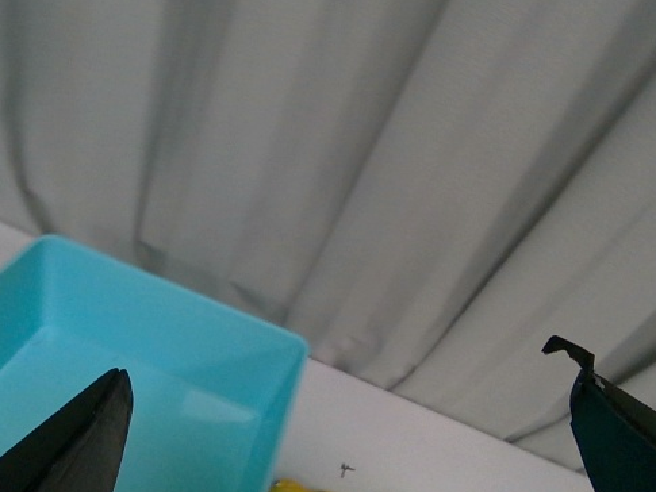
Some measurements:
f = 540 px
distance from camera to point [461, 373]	0.522 meters
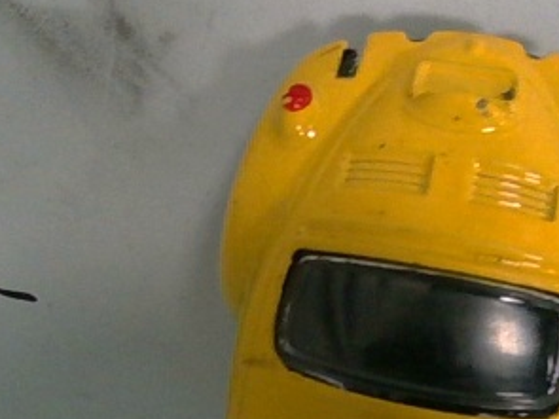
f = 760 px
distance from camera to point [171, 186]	0.106 meters
